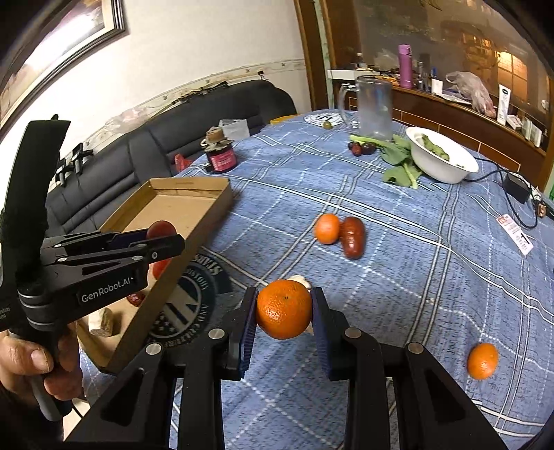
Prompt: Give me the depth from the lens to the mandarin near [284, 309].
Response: 100 millimeters

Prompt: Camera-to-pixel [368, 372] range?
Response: 53 millimeters

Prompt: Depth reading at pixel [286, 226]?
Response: 268 millimeters

